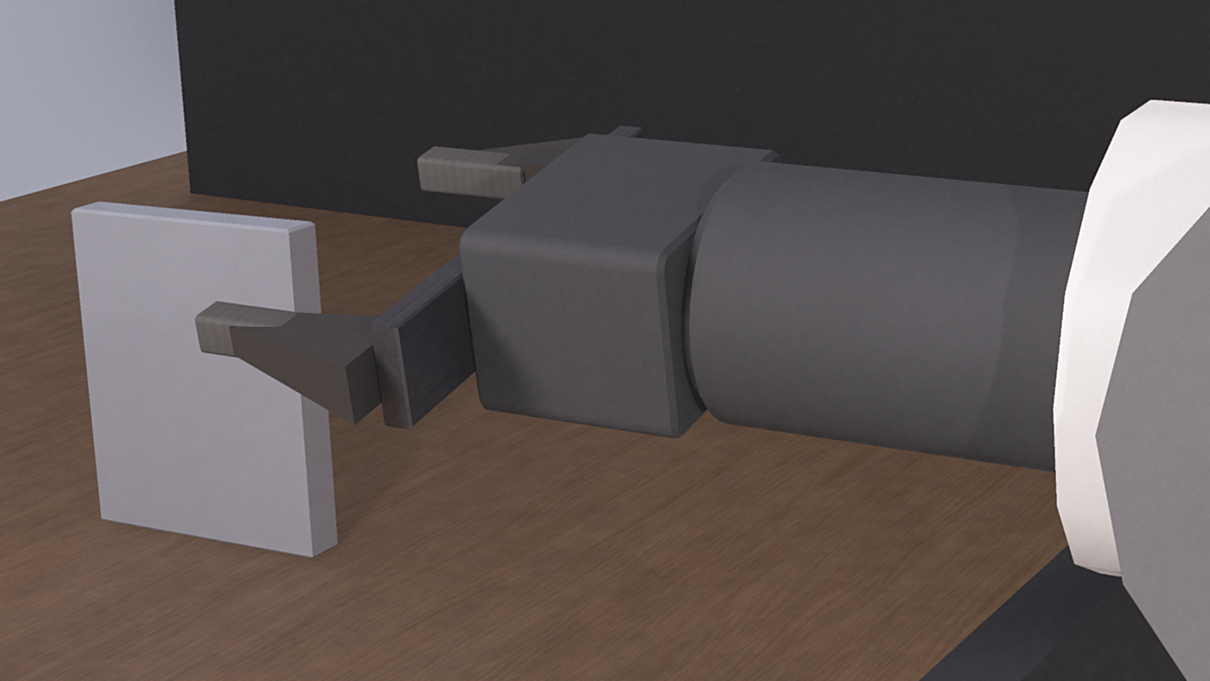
distance camera to point [925, 95] = 14.1 feet.
distance camera to point [1046, 484] = 10.8 feet.
distance camera to point [489, 132] = 16.2 feet.
